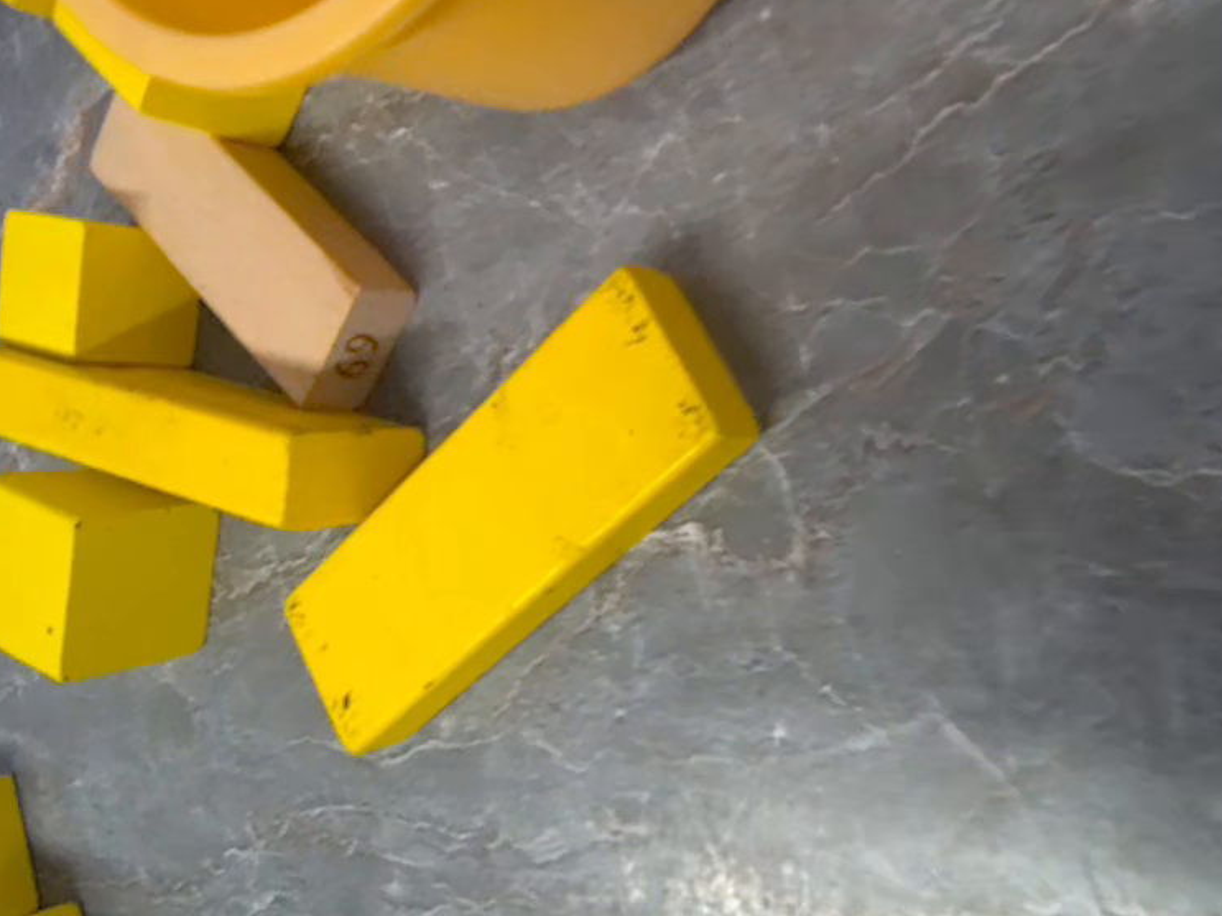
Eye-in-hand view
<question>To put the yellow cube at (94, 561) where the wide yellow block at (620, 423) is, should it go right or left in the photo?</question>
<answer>right</answer>
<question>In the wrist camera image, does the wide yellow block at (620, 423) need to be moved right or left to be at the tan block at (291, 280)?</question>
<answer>left</answer>
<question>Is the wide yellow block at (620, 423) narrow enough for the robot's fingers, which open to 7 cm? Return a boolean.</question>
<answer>true</answer>
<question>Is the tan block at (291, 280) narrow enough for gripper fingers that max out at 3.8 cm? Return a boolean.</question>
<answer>true</answer>
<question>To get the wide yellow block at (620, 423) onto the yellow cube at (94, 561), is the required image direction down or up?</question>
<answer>down</answer>
